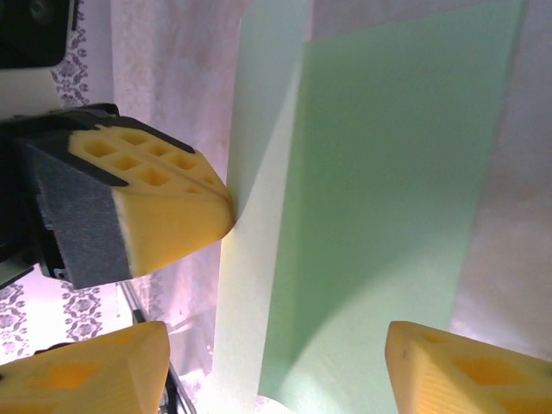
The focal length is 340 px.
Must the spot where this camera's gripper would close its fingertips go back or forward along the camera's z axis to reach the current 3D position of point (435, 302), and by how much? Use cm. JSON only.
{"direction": "forward", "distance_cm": 2.0}

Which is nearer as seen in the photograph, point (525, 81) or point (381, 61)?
point (525, 81)

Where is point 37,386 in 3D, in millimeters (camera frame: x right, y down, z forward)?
(-44, 33, 62)

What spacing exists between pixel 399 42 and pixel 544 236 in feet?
0.250

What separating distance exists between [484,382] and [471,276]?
0.041 metres

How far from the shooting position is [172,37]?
0.316 m

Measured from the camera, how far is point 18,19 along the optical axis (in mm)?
118

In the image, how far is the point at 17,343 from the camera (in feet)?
2.163

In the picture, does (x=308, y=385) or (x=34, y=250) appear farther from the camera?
(x=308, y=385)

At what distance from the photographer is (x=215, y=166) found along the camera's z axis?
256 mm

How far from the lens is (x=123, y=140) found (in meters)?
0.138

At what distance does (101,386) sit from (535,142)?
0.370ft

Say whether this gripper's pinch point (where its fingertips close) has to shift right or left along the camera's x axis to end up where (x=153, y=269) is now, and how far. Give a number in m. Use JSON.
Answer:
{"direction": "left", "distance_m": 0.044}

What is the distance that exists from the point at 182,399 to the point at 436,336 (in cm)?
38.2

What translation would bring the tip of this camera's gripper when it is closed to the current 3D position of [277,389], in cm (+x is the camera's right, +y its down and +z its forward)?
(0.0, 7.3, 11.1)

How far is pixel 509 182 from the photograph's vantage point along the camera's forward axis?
92mm

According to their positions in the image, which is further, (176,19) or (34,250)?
(176,19)

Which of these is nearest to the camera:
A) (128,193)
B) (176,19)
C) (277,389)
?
(128,193)

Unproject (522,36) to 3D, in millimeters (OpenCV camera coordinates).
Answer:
(64, -45, 87)

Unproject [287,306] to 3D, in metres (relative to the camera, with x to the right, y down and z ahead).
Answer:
(0.006, 0.053, 0.188)

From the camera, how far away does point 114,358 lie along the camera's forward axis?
7.0 cm

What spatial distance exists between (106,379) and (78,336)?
809 mm

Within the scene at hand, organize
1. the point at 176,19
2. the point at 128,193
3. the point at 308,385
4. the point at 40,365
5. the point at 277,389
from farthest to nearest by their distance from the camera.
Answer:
the point at 176,19, the point at 277,389, the point at 308,385, the point at 128,193, the point at 40,365

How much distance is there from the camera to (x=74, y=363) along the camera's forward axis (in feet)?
0.232

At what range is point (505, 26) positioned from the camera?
9.0 cm

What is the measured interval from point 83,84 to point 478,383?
2.387 feet

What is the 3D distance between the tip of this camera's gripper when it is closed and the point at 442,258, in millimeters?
60
